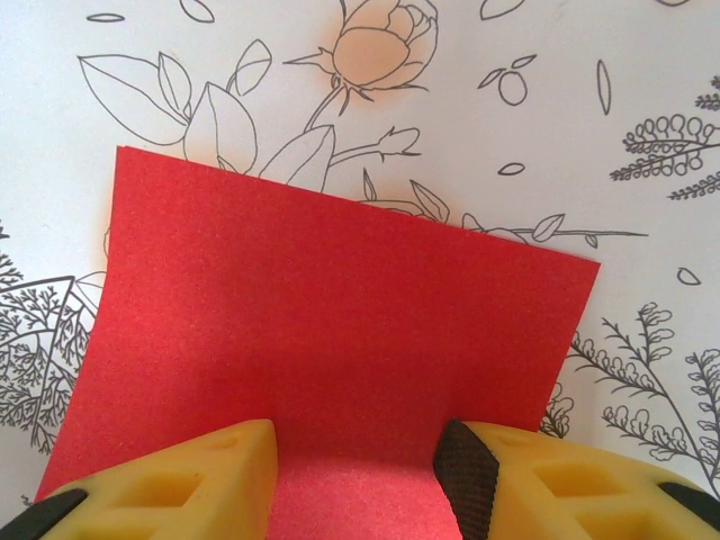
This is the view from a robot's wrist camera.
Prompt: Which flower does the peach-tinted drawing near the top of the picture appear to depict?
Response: Rose

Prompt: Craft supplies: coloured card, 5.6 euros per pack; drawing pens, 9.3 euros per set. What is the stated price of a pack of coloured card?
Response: The stated price of a pack of coloured card is 5.6 euros.

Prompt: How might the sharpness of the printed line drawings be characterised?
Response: Generally clear and in focus

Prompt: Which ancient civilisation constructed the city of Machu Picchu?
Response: The Inca civilisation

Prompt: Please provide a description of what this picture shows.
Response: A red sheet of what appears to be paper lies on a white surface printed with black botanical line drawings, with two yellow gripper fingers visible at the bottom.

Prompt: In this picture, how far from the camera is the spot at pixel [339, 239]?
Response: About 3.3 inches

